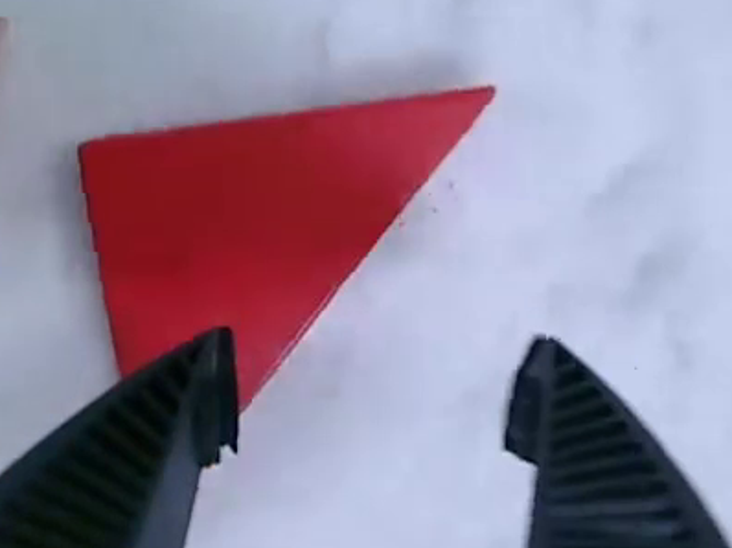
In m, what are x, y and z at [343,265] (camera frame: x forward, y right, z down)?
(0.146, -0.004, -0.001)

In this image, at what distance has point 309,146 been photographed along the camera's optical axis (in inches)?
5.59

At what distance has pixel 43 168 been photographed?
140 millimetres

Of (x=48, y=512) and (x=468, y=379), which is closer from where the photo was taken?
(x=48, y=512)

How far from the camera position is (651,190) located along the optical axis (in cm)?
15.4

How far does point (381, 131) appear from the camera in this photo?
0.144 m

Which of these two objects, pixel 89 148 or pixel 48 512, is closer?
pixel 48 512

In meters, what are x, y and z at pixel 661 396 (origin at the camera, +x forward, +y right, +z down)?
(0.161, 0.055, 0.023)

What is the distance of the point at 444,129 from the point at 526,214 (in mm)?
22

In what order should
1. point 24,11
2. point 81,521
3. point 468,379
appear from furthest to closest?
point 468,379
point 24,11
point 81,521

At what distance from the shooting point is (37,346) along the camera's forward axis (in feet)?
0.480

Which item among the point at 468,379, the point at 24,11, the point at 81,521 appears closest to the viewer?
the point at 81,521

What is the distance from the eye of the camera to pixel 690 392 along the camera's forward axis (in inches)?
6.37

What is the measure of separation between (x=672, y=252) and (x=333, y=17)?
75mm

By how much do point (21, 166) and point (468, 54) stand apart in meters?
0.080

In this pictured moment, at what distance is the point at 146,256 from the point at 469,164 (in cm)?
6.0

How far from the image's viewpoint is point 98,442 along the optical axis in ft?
0.331

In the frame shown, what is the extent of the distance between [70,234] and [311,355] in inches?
1.91

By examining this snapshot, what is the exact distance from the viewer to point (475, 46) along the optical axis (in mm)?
146

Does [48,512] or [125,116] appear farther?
[125,116]

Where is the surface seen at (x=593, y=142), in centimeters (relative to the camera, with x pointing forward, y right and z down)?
(15.2, 4.0, -2.4)

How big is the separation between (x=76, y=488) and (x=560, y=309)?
0.095 metres

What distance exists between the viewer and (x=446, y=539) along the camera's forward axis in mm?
163
